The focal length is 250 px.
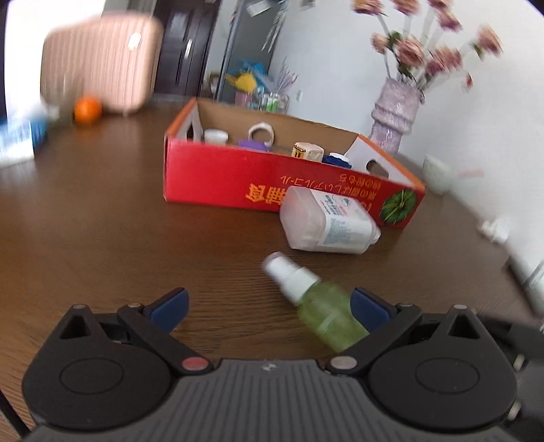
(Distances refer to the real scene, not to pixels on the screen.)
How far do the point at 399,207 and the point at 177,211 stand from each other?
26.9 centimetres

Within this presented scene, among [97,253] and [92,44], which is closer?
[97,253]

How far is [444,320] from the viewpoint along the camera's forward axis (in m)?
0.07

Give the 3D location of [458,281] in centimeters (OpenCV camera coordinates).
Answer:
(25.0, 7.2, 26.5)

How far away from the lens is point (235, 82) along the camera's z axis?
95.35 inches

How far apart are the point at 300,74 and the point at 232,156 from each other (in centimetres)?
201.3

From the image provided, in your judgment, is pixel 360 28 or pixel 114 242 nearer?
pixel 114 242

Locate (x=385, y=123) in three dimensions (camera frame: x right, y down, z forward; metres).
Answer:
(0.334, -0.303, 0.645)

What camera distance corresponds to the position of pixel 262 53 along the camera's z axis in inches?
98.75

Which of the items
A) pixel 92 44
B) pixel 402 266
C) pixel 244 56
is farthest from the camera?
pixel 244 56

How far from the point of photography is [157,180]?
0.924 ft

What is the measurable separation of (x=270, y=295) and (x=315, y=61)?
192.6 centimetres

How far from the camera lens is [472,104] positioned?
0.53 meters

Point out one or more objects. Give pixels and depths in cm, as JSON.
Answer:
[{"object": "green spray bottle", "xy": [318, 304], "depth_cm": 15.9}, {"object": "white plastic bottle", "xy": [326, 221], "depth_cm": 22.3}, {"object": "red cardboard box", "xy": [272, 177], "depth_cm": 25.2}]

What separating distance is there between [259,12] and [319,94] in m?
1.74

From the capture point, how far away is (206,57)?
3675mm

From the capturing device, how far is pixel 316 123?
0.45 metres

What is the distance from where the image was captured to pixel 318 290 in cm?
16.6
